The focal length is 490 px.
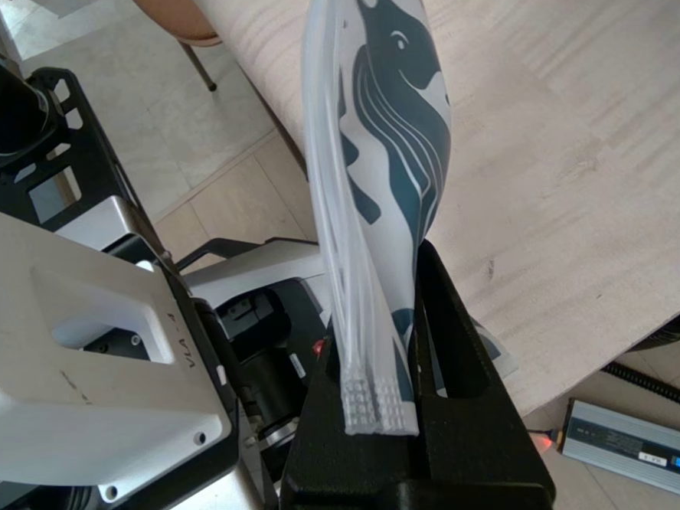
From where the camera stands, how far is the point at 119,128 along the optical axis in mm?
1407

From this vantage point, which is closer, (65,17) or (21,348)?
(21,348)

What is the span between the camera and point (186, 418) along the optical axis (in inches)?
16.02

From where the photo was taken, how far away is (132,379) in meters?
0.355

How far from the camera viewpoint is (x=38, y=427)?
0.279 m

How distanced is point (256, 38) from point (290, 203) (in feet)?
2.745

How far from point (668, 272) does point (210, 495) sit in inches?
15.12

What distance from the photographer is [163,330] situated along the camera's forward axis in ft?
1.474

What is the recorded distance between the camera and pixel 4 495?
1.467ft

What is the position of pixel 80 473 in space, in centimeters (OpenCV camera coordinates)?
(-20.3, 17.1, 38.5)

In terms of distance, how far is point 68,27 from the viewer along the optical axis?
1.585m

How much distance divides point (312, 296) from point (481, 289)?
0.585 meters

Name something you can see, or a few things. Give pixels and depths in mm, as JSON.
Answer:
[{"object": "power adapter", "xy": [632, 446], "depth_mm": 823}]

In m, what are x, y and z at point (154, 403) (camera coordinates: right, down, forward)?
(-0.136, 0.109, 0.363)

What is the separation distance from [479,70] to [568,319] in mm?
153

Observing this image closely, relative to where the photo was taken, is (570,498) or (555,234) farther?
(570,498)

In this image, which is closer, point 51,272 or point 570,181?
point 570,181

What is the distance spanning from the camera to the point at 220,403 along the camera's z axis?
1.527ft
